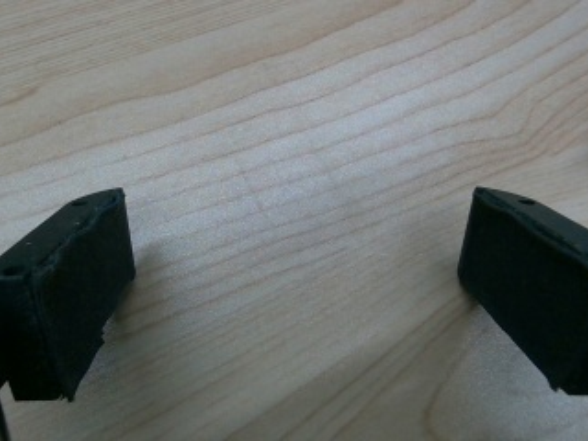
How do pixel (x=572, y=118) and pixel (x=269, y=278) compare, which is closer to the camera?

pixel (x=269, y=278)

From pixel (x=155, y=390), how far is pixel (x=579, y=247)? Roughly is fine. Say it as you would aloud.

three inches

how far away is pixel (x=579, y=247) from the camera in this shot
Roughly is fine. Say it as you would aloud.

three inches

How far is pixel (x=269, y=278) located from pixel (x=572, y=118)? Roughly is fine. Say it as you would aloud.

four inches

Which one is deeper in the image, pixel (x=454, y=197) or pixel (x=155, y=390)?

pixel (x=454, y=197)

How far is pixel (x=109, y=355) located from pixel (x=454, y=197)? Roughly is fine. Say it as you would aloud.

four inches

